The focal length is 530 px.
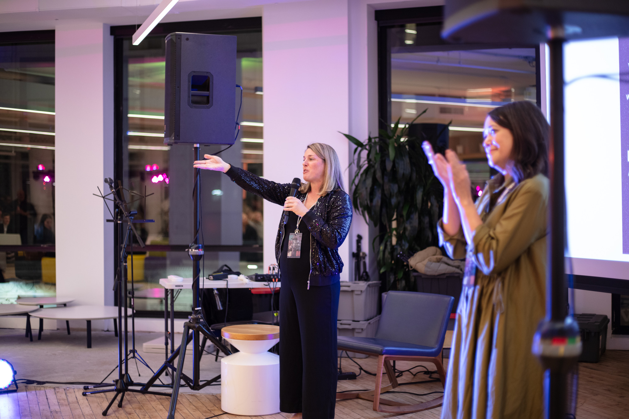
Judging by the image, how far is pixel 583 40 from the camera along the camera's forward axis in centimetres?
92

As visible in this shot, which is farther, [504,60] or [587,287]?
[504,60]

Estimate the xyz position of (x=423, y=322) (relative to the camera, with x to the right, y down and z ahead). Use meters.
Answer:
(0.74, 0.76, 3.56)

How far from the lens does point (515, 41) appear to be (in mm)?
966

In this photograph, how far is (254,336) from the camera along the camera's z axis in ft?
10.4

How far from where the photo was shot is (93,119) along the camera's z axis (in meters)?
5.85

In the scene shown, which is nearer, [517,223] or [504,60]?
[517,223]

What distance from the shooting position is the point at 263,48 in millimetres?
5434

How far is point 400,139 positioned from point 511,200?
370 centimetres

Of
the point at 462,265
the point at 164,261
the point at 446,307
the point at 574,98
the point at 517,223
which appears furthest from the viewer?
the point at 164,261

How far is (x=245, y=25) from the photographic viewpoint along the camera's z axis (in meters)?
5.89

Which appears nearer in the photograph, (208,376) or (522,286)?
(522,286)

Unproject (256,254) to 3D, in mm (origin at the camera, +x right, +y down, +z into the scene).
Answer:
(-641, 496, 5879)

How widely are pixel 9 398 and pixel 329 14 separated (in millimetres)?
4231

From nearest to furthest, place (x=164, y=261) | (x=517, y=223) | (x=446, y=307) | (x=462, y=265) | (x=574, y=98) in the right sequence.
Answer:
(x=517, y=223), (x=574, y=98), (x=446, y=307), (x=462, y=265), (x=164, y=261)

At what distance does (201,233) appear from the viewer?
331 centimetres

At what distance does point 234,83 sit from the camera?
3.24 metres

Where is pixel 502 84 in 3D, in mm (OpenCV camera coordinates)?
(1956, -1308, 5516)

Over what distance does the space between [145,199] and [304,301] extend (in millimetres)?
3890

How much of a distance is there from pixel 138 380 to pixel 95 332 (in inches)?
83.9

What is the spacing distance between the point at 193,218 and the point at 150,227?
10.6 ft

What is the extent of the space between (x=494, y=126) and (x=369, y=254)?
12.7 ft

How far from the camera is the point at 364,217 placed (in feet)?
16.6
